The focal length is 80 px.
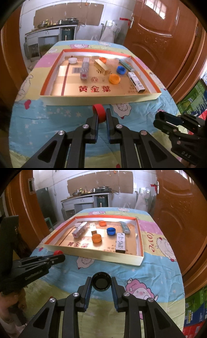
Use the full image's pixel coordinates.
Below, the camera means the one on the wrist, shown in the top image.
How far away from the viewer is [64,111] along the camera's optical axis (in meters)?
0.134

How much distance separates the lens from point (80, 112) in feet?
0.466

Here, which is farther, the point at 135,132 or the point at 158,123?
the point at 158,123

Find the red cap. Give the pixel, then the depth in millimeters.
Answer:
(99, 112), 104 millimeters

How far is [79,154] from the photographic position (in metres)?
0.043

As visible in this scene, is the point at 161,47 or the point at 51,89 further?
the point at 161,47

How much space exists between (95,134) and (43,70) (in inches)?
9.46

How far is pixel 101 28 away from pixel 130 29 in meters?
1.132

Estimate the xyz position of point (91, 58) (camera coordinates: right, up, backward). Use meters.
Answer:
(-0.044, 0.121, -0.284)

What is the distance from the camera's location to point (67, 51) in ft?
0.852

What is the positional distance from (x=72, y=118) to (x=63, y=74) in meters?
0.127

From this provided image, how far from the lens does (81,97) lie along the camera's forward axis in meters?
0.130

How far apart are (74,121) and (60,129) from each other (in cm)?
3.2

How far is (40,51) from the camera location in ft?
3.889

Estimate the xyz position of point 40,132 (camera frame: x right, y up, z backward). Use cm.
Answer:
(-10.9, -7.5, -9.3)

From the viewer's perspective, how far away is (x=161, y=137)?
12.5cm

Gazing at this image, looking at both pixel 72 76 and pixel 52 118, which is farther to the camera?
pixel 72 76

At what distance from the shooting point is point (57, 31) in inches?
39.43
